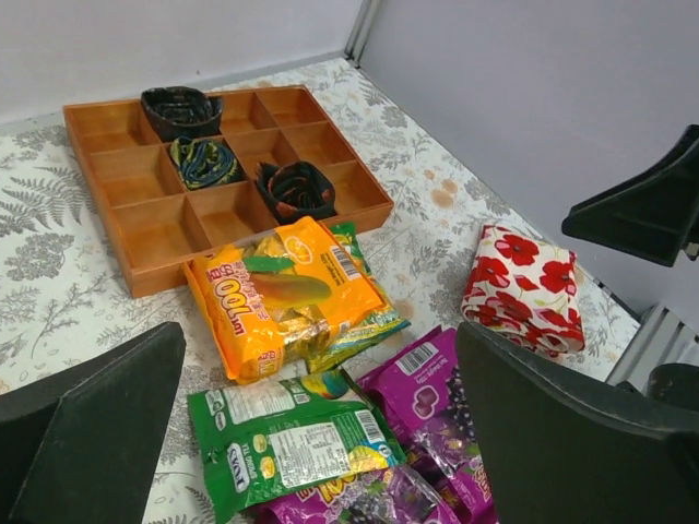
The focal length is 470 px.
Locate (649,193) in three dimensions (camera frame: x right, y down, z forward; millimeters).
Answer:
(213, -49, 342)

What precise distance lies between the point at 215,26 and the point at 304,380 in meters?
0.55

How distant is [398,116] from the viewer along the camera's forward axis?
0.86 meters

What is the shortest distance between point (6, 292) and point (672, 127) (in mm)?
843

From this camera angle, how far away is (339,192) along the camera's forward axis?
674 millimetres

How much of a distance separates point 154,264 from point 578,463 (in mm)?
452

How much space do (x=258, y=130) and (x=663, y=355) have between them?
0.67 meters

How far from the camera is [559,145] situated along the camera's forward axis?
780mm

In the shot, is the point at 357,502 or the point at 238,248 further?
the point at 238,248

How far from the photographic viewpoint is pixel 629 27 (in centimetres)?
65.2

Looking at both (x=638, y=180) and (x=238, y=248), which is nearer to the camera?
(x=638, y=180)

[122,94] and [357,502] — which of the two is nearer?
[357,502]

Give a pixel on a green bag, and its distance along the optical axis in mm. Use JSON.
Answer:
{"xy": [295, 437], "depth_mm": 398}

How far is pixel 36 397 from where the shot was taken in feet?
0.27

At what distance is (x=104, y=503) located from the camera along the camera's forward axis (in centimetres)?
9.2

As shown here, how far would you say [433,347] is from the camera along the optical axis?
0.51m

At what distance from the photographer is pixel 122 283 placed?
1.608ft

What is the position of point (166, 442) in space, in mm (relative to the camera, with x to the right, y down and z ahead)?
(-166, 164, 414)
